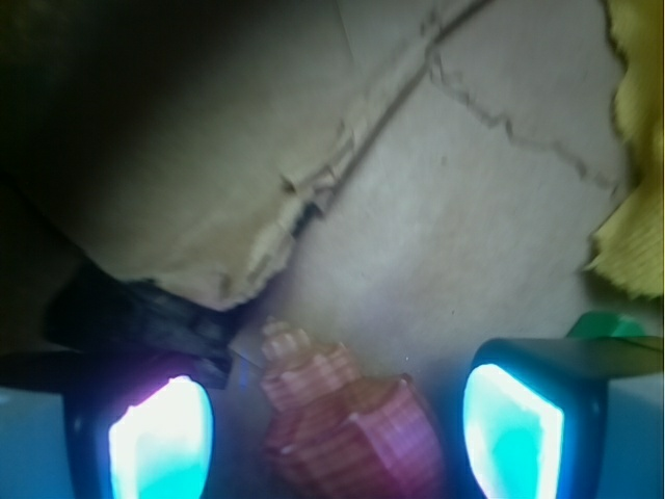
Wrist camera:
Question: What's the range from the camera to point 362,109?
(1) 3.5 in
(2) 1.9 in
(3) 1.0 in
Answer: 1

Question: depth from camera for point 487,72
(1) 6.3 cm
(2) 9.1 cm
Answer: 2

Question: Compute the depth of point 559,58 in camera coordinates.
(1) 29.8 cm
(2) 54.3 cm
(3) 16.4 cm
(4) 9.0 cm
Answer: 4

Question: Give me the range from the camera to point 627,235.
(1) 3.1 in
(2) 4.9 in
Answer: 1

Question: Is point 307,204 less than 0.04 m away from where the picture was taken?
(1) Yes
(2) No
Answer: 2

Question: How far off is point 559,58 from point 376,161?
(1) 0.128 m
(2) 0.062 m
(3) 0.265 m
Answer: 2

